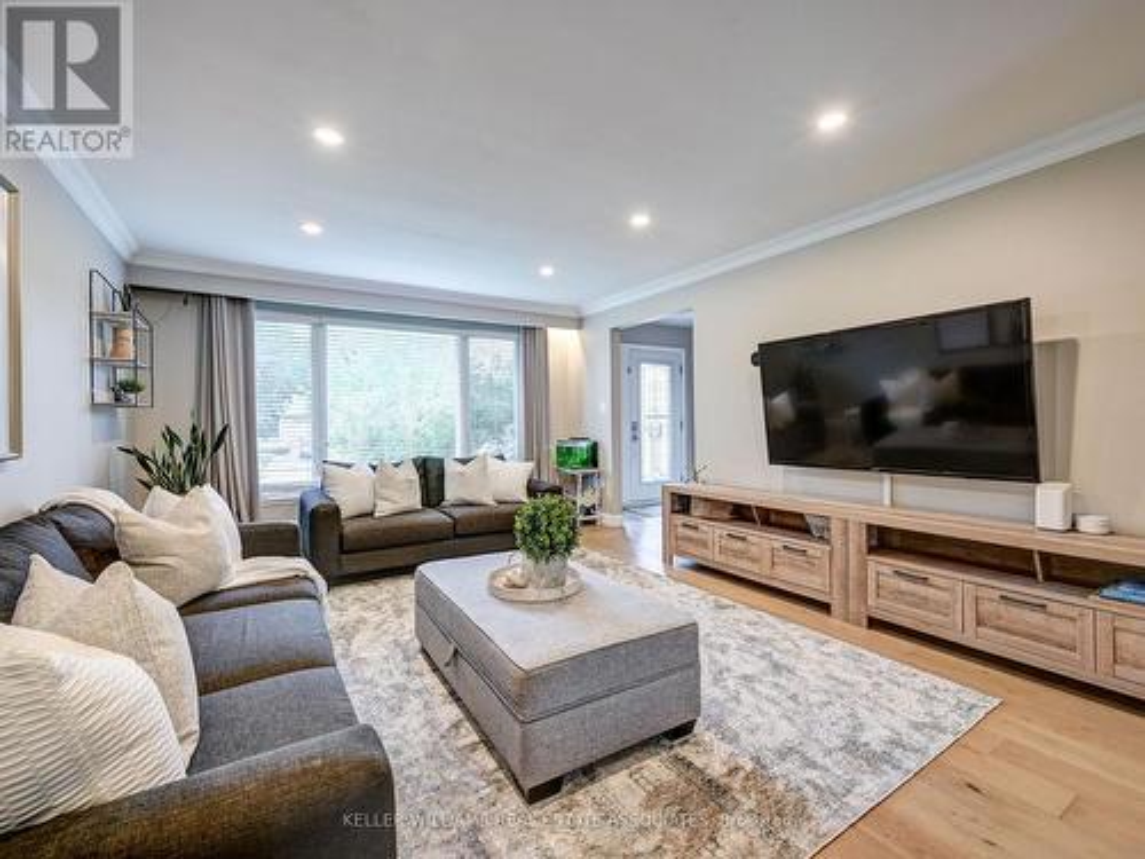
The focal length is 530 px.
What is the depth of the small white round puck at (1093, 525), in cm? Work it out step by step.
Edge pixels: (1074, 524), (1111, 524)
Actual size: about 16.5 cm
Apparent size = 1111 - 1074 = 37 px
Distance from the camera = focal length * actual size / apparent size = 530 * 16.5 / 37 = 236.4 cm
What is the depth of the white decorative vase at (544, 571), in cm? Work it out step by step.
Edge pixels: (520, 568), (569, 568)
Actual size: about 20.4 cm
Apparent size = 569 - 520 = 49 px
Distance from the camera = focal length * actual size / apparent size = 530 * 20.4 / 49 = 220.7 cm
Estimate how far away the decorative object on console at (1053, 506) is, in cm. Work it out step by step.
Edge pixels: (1053, 481), (1053, 531)
Actual size: about 23.0 cm
Apparent size = 531 - 481 = 50 px
Distance from the camera = focal length * actual size / apparent size = 530 * 23.0 / 50 = 243.8 cm
